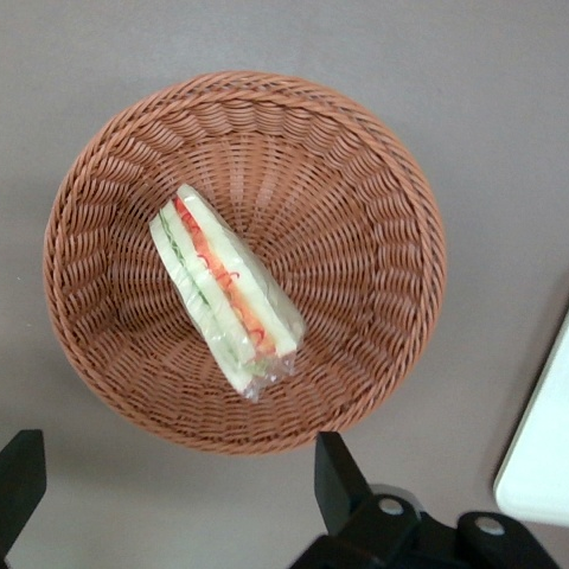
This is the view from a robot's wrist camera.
Are the parallel jaws to the right of the basket at (x=357, y=237)?
[1] No [2] Yes
1
If the sandwich at (x=225, y=288) stays put, does the gripper need to shift left to align with it?
[1] Yes [2] No
2
With this view, which vertical direction should the gripper go to avoid bumping into the basket at (x=357, y=237)?
[1] down [2] up
1
In this image, which way should the gripper move vertically to get farther from the sandwich at (x=225, y=288)? Choose up or down.
[1] down [2] up
1
